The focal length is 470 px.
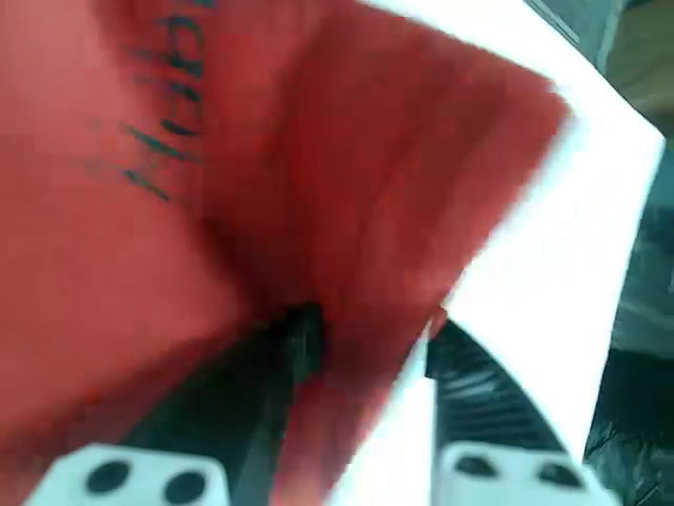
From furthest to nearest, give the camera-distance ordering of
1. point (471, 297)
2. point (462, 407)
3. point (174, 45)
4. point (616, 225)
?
1. point (616, 225)
2. point (471, 297)
3. point (174, 45)
4. point (462, 407)

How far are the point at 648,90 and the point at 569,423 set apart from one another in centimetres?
161.5

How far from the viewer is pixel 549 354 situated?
313 millimetres

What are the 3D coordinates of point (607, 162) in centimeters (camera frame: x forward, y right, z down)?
(33.9, 18.4, -6.4)

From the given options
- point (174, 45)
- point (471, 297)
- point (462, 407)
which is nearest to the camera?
point (462, 407)

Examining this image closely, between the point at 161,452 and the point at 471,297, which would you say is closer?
the point at 161,452

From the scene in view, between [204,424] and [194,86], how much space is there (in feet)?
0.308

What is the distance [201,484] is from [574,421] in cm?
32.1

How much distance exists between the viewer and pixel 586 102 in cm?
32.6

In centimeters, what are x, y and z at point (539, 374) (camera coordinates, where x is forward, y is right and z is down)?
(30.9, 12.4, 7.9)

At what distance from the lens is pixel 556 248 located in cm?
31.6

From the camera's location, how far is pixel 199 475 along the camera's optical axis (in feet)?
0.242

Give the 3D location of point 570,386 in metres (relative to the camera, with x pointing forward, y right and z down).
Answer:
(0.325, 0.151, 0.090)

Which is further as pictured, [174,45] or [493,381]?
[174,45]

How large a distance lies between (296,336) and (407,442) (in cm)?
16.3

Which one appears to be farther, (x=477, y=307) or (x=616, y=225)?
(x=616, y=225)

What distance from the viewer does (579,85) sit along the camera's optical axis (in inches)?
12.71

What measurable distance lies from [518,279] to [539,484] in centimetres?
24.0

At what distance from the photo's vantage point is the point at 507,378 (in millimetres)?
101

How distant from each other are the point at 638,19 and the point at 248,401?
2.138 m

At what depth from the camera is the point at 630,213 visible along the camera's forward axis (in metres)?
0.355

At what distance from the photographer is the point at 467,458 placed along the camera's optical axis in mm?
79

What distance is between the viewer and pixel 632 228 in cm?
35.6
